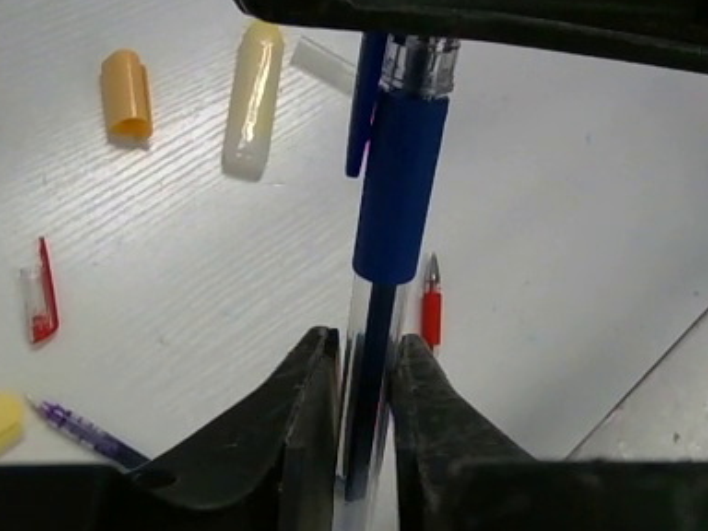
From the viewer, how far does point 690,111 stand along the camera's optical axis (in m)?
0.518

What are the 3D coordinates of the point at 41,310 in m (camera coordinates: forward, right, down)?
(0.346, -0.146, 0.021)

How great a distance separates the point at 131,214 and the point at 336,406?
271 millimetres

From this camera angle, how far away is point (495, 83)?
46.5cm

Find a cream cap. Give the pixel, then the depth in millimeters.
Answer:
(253, 100), 400 millimeters

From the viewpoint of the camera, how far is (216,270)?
37.9 centimetres

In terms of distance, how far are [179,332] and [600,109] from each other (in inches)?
12.57

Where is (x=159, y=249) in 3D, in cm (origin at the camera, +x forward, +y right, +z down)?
(37.2, -9.8, -0.8)

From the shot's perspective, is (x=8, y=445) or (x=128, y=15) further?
(x=128, y=15)

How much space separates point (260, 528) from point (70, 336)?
0.308 metres

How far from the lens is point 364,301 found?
0.115 metres

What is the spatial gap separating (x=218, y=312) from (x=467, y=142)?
0.187 m

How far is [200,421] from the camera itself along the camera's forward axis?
35.8 cm

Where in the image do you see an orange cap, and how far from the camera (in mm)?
(128,94), 368 mm

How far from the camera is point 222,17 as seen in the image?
0.413 m

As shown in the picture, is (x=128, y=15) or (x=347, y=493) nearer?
(x=347, y=493)

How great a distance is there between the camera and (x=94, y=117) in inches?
14.83

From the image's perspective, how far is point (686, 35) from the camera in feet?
0.291
